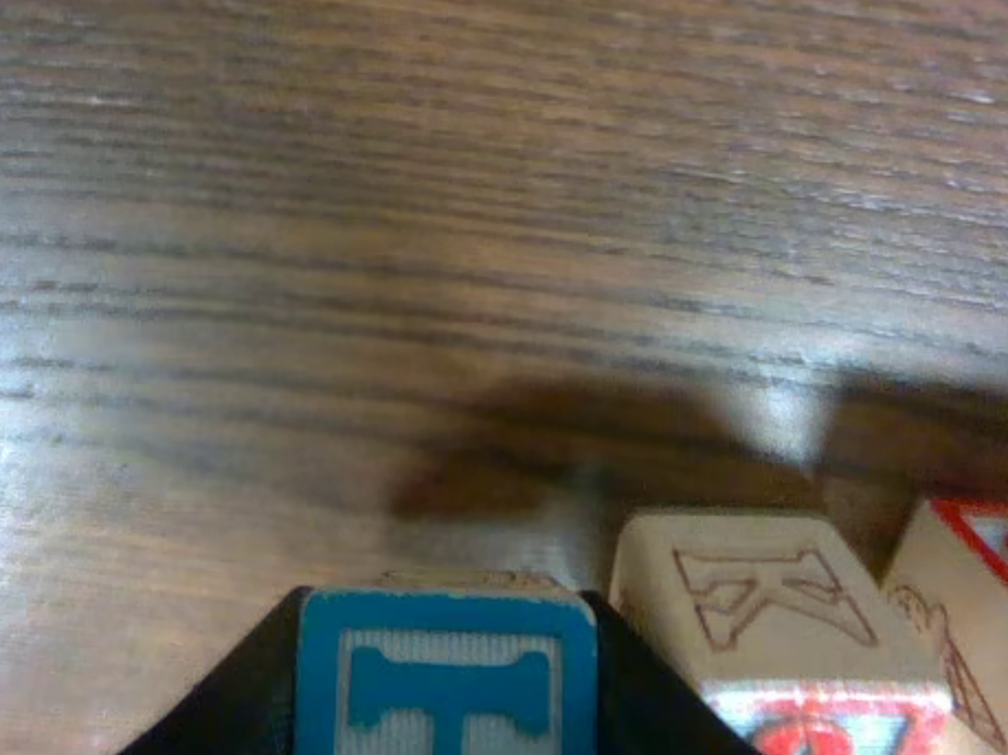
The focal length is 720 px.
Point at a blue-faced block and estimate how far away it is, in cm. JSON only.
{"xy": [444, 674], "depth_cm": 7.1}
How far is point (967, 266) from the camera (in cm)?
8.6
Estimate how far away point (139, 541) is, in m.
0.105
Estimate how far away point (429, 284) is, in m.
0.087
